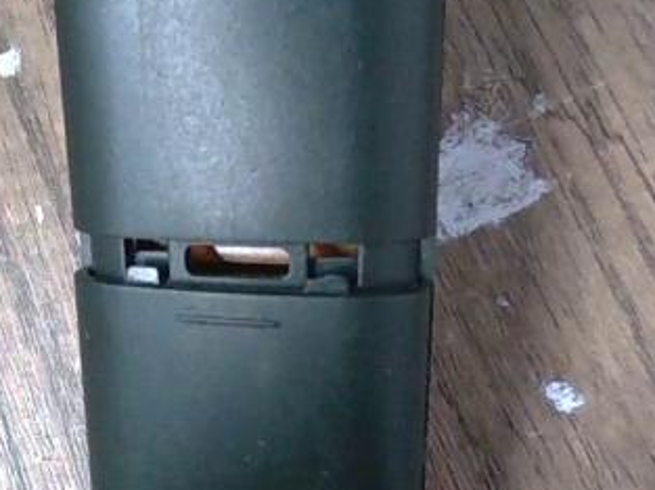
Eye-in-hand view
As seen in the photo, which lies farther from the camera: the point at (597, 283) or the point at (193, 436)?
=> the point at (597, 283)
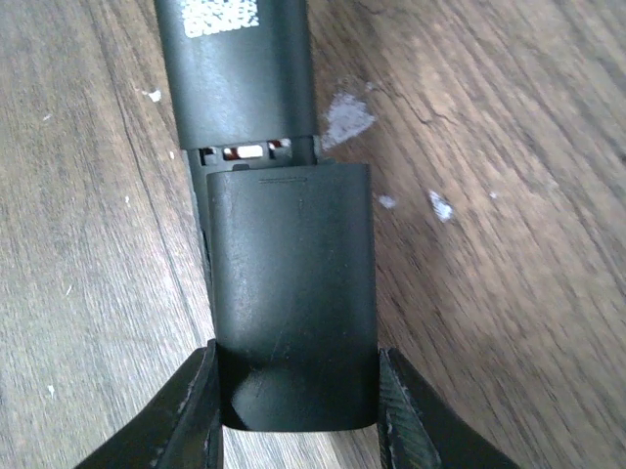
As seen in the photo, which lies farther from the camera: the point at (487, 350) or the point at (100, 142)?
=> the point at (100, 142)
